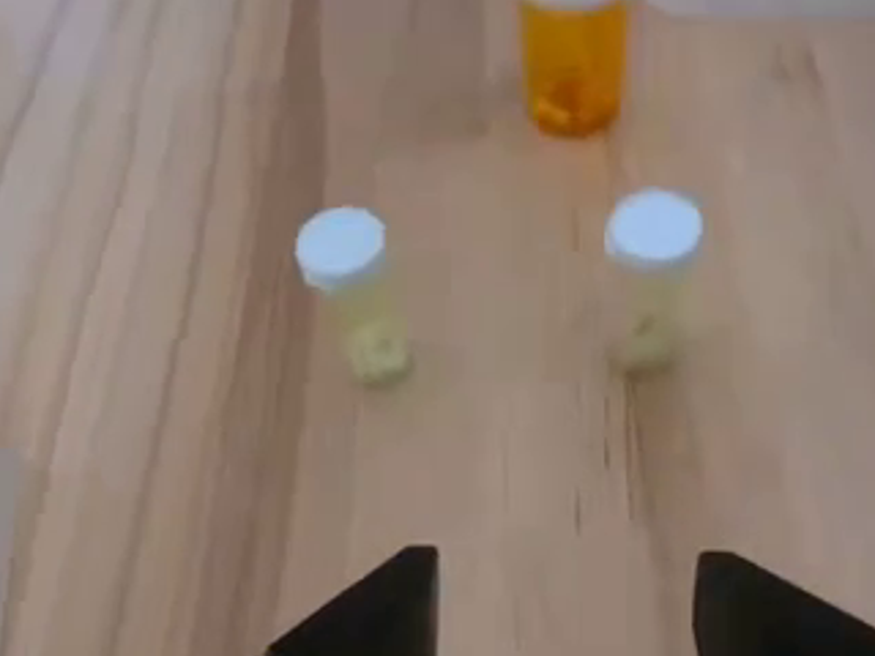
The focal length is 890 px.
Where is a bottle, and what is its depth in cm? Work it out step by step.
Position in the image: (583, 50)
Opposite edges: (523, 41), (627, 41)
Apparent size = 627 - 523 = 104 px
True size: about 3.8 cm
Depth = focal length * true size / apparent size = 890 * 3.8 / 104 = 32.5 cm
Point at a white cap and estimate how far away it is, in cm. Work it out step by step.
Position in the image: (340, 244)
Opposite edges: (296, 250), (384, 250)
Apparent size = 384 - 296 = 88 px
True size: about 2.6 cm
Depth = focal length * true size / apparent size = 890 * 2.6 / 88 = 26.3 cm
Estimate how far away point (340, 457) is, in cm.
29.6
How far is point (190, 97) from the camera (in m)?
0.393
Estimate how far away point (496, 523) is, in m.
0.280
